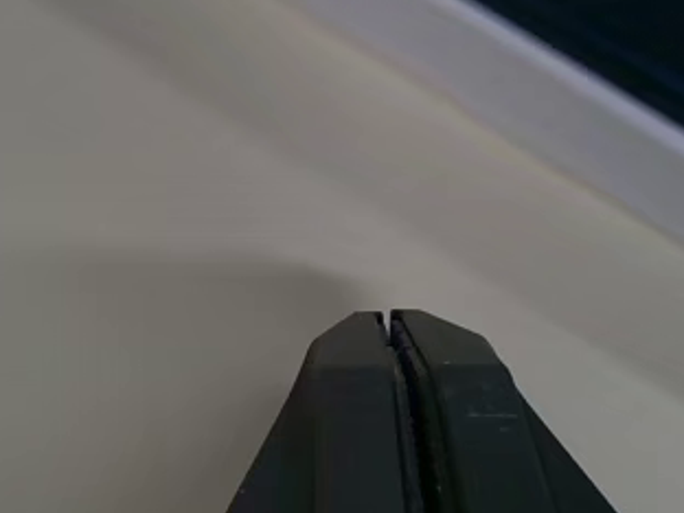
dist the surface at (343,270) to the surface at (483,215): 0.9 in.
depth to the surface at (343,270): 4.7 in.
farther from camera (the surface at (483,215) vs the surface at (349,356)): The surface at (483,215).
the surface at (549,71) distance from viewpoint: 4.7 in.
